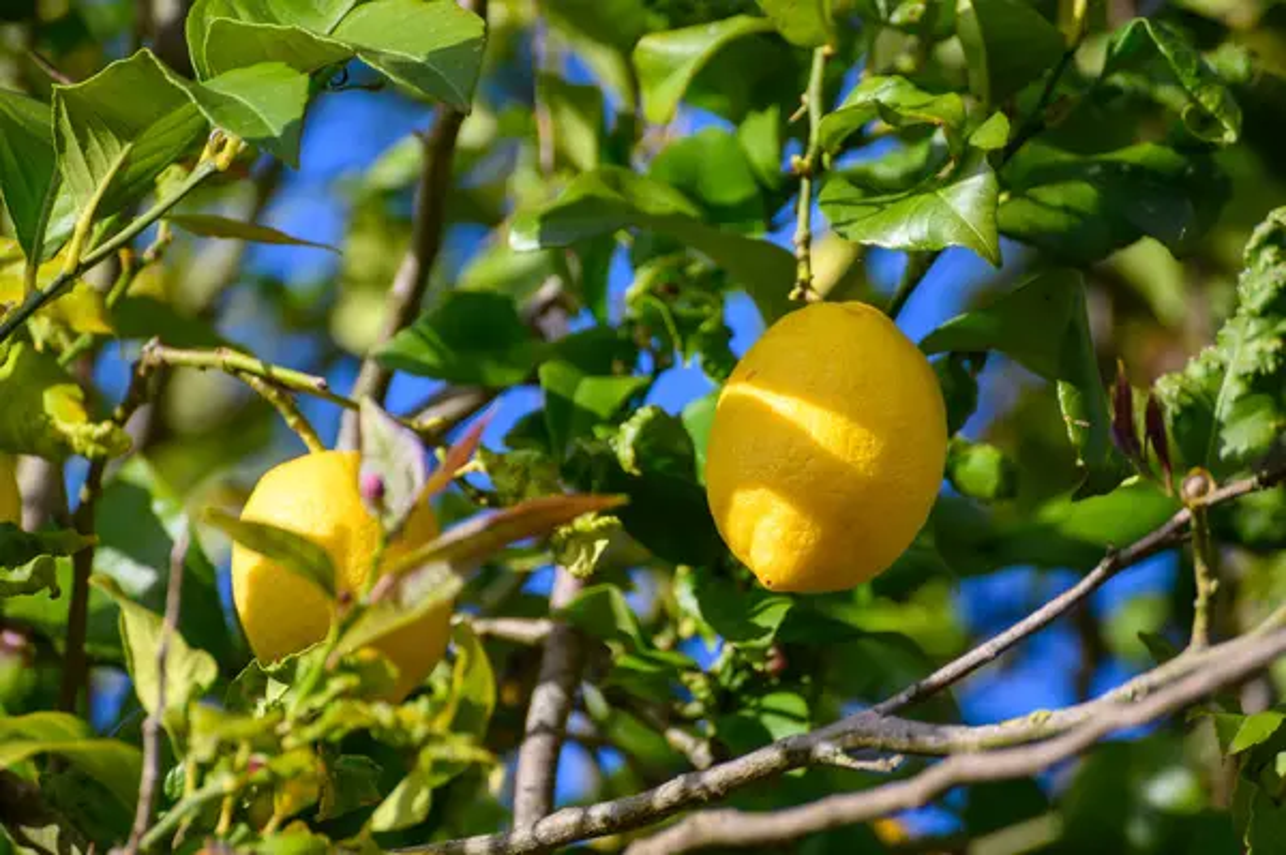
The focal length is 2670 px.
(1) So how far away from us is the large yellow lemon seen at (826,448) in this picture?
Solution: ~0.728 m
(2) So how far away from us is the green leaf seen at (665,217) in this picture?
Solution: ~0.798 m
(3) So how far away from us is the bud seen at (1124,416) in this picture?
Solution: ~0.746 m
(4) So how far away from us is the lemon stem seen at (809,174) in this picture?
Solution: ~0.828 m
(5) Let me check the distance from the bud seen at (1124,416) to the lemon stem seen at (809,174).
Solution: ~0.139 m
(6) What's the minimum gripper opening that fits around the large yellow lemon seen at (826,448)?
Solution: ~0.064 m
